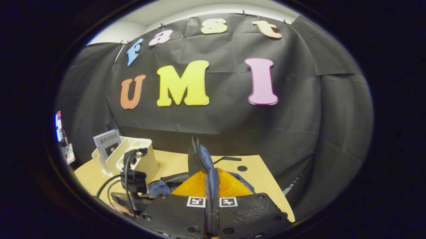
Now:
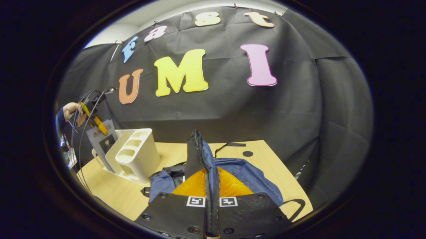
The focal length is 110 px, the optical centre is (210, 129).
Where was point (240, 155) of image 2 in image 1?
[235, 169]
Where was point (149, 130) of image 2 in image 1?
[149, 141]
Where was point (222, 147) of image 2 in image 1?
[218, 160]
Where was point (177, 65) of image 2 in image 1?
[180, 76]
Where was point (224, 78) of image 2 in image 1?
[226, 94]
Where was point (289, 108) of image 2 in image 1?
[287, 126]
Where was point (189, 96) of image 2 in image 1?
[190, 109]
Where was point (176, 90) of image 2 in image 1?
[177, 102]
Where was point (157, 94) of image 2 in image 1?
[158, 103]
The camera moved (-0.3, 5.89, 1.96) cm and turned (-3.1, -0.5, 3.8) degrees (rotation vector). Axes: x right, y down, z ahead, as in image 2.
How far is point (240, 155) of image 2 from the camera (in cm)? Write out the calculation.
Same point in image 1: (235, 169)
Lens distortion: too large to triangulate
Depth: about 54.7 cm
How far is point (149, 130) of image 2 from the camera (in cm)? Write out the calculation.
Same point in image 1: (149, 141)
Lens distortion: too large to triangulate
Depth: about 45.8 cm
